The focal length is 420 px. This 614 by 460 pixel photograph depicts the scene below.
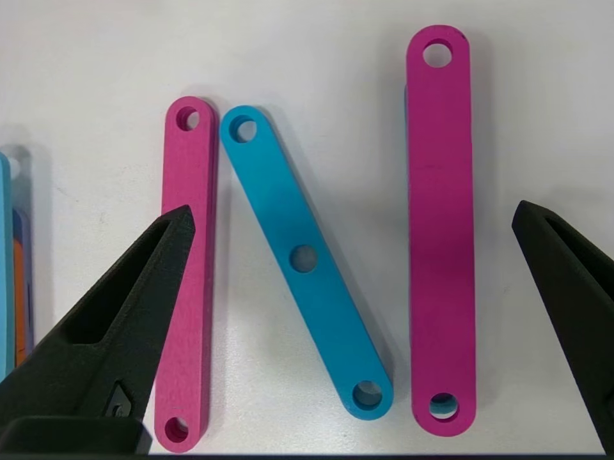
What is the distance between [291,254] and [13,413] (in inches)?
3.55

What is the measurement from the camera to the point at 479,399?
13.5 centimetres

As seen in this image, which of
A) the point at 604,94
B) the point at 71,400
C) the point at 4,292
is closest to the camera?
the point at 71,400

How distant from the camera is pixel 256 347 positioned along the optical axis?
5.94 inches

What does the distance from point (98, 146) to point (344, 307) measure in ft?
0.376

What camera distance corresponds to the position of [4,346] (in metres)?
0.157

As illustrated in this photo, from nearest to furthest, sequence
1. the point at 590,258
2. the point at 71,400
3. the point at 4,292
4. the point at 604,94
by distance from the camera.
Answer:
the point at 71,400 → the point at 590,258 → the point at 604,94 → the point at 4,292

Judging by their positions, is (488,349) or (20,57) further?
(20,57)

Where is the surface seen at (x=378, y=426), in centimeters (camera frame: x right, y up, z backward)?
(2.5, -6.8, -14.1)

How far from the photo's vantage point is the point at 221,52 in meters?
0.158

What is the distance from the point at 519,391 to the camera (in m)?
0.133

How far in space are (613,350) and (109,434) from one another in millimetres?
91

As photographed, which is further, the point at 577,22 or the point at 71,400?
the point at 577,22

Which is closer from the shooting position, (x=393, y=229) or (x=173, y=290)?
(x=173, y=290)

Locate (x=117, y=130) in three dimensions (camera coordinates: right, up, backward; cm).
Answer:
(-7.4, 3.9, -16.5)

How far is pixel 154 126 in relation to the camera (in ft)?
0.532

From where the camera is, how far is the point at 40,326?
0.168 meters

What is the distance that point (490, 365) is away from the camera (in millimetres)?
135

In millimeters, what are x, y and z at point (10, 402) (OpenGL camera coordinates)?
(-47, -28, -67)

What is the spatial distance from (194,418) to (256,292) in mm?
49

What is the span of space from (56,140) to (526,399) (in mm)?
199

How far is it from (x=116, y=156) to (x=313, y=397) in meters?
0.118

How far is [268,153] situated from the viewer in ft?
0.479
